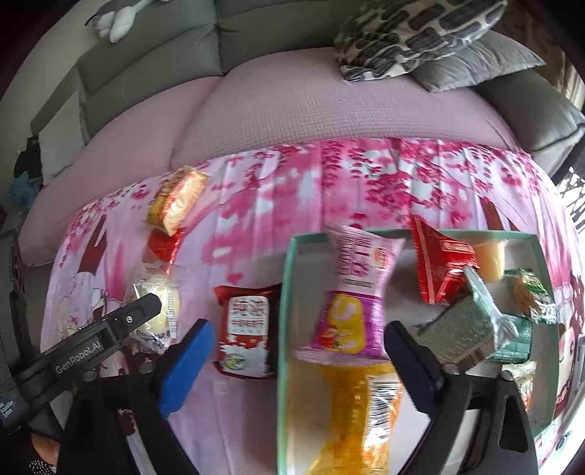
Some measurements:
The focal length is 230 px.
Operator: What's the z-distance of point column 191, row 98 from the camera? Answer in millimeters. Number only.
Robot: 497
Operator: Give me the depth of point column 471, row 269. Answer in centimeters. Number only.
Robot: 13
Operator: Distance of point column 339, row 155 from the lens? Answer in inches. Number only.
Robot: 10
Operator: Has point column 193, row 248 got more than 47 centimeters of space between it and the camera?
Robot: no
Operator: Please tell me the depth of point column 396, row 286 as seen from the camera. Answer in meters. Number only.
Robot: 0.18
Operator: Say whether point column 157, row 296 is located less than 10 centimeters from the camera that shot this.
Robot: no
